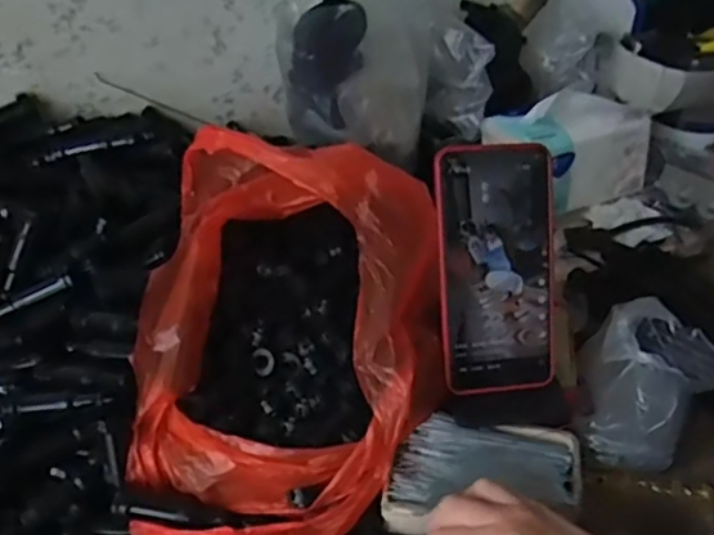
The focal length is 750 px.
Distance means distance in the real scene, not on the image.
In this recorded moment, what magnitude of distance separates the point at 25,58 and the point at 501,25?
1.406 ft

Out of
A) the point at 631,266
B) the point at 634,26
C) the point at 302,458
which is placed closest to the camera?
the point at 302,458

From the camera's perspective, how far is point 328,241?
588mm

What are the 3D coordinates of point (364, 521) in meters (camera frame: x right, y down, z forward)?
(0.005, 0.162, 0.464)

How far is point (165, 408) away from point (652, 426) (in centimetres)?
31.5

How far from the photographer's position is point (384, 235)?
51.3 centimetres

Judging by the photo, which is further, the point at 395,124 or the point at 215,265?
the point at 395,124

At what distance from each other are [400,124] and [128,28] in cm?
24.5

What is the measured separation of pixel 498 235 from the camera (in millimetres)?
491

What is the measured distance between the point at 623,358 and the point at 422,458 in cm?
15.8

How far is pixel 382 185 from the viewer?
525 mm

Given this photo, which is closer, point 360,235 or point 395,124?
point 360,235

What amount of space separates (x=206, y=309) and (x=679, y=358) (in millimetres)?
355

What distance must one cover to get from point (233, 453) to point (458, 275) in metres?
0.182

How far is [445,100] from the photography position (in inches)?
28.89

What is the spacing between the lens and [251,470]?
1.468 ft

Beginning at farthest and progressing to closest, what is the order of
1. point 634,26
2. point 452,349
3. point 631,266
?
point 634,26 → point 631,266 → point 452,349

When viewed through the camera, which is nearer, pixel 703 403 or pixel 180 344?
pixel 180 344

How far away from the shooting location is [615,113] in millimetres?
700

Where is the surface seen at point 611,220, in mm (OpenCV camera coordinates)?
(251, -46, 722)

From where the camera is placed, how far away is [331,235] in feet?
1.943

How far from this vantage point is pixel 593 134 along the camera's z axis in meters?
0.711

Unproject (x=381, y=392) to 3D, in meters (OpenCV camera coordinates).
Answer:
(0.016, 0.079, 0.464)
